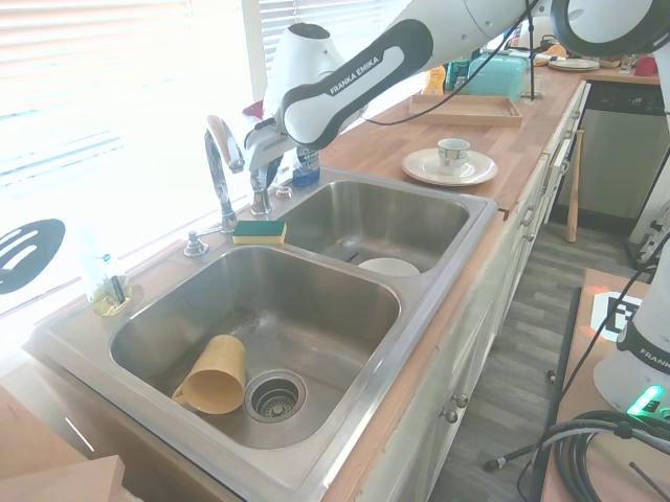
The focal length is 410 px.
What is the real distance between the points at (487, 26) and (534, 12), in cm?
5.4
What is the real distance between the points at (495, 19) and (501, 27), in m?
0.020
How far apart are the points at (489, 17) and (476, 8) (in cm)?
1.9
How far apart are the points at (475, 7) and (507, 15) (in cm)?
3.9
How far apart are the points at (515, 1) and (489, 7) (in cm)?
2.9
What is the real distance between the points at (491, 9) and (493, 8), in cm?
0.2
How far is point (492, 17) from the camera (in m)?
0.500
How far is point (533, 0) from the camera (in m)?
0.484
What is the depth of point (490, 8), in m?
0.492
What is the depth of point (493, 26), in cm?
51.2
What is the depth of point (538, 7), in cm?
49.3
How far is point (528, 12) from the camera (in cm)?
50.0
